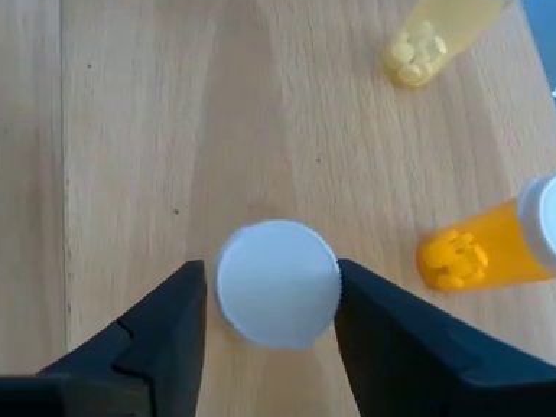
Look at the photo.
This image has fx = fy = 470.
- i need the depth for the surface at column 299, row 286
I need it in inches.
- 4 inches
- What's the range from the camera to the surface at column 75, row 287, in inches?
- 6 inches
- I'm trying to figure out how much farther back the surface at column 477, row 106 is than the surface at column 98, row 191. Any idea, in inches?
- 2 inches
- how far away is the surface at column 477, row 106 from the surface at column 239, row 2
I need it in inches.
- 4 inches
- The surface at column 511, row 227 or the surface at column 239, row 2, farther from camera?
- the surface at column 239, row 2
